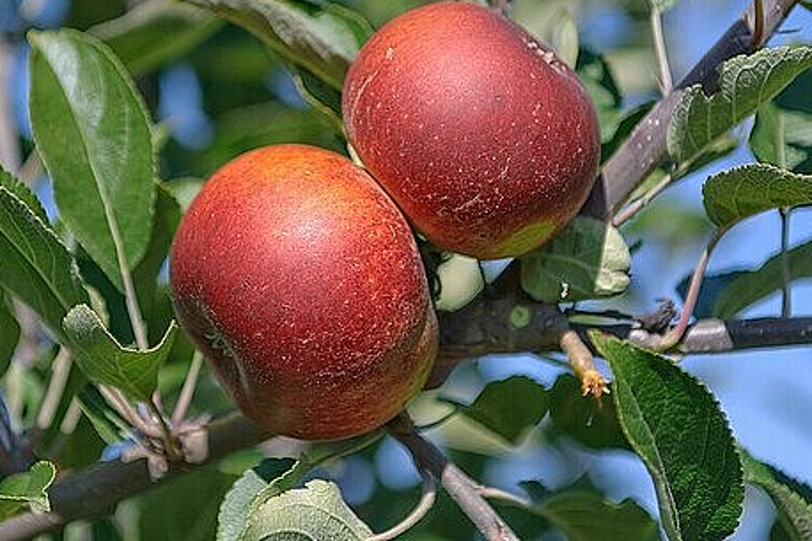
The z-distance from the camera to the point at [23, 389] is 69 centimetres.
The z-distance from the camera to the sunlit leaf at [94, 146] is 60 centimetres.
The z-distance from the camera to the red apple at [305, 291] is 51 centimetres.
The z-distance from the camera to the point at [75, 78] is 61 centimetres.
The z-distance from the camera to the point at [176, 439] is 57 centimetres.
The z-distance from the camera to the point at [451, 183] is 52 centimetres.
